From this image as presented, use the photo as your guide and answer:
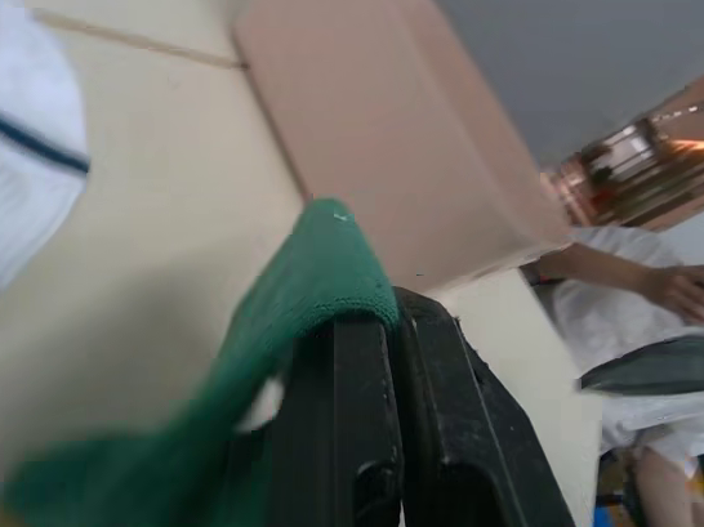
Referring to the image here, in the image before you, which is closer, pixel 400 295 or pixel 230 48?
pixel 400 295

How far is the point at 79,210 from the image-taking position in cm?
17.5

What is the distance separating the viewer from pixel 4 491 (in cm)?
11.8

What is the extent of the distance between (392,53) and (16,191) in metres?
0.177

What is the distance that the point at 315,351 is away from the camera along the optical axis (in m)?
0.068

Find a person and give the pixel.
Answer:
(644,308)

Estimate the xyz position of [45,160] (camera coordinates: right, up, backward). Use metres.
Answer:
(-0.103, 0.035, -0.166)

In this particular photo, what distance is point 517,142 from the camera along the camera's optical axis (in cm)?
37.3

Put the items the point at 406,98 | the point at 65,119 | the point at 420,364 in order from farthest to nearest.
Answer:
1. the point at 406,98
2. the point at 65,119
3. the point at 420,364

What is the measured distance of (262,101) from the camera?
12.76 inches

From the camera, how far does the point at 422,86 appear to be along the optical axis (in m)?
0.241

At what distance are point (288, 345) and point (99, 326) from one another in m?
0.111

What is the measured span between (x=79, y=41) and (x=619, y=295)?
1009mm

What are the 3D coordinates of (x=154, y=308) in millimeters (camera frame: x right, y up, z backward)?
(-69, -16, -175)

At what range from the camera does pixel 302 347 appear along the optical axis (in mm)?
71

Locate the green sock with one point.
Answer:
(310, 284)

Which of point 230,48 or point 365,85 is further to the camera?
point 230,48

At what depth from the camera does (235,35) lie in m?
0.311

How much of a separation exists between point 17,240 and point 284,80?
0.602 ft
